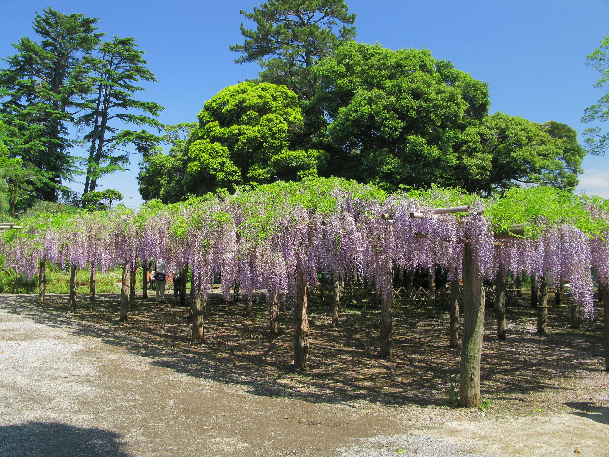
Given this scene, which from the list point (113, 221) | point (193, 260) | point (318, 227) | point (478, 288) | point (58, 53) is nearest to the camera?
point (478, 288)

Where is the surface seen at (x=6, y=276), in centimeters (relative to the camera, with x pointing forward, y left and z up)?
(2100, 1555, -251)

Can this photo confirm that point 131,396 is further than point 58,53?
No

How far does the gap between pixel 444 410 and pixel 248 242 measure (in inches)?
183

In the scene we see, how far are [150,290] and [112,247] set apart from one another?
44.3 ft

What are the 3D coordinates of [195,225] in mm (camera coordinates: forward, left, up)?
(9695, 2639, 74)

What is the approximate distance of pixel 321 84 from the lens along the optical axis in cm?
1734

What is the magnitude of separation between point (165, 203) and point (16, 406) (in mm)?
15035

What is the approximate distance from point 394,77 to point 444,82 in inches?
104

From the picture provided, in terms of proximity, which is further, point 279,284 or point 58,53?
point 58,53

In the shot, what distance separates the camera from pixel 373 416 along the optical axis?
19.0 ft

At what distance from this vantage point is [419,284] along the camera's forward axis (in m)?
18.9

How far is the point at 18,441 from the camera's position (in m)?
4.46

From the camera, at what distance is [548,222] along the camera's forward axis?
6.48 m

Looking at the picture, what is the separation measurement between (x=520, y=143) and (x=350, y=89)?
6.86 meters

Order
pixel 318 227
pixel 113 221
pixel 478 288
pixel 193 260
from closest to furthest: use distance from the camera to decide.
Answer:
pixel 478 288 < pixel 318 227 < pixel 193 260 < pixel 113 221

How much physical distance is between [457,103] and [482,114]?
7.55ft

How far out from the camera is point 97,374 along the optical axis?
293 inches

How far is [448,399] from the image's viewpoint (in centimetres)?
649

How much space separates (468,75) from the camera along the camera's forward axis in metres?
16.4

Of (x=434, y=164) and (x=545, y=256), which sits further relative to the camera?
(x=434, y=164)

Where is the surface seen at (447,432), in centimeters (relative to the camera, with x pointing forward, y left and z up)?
(515, -183, -261)

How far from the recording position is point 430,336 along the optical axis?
1198 cm
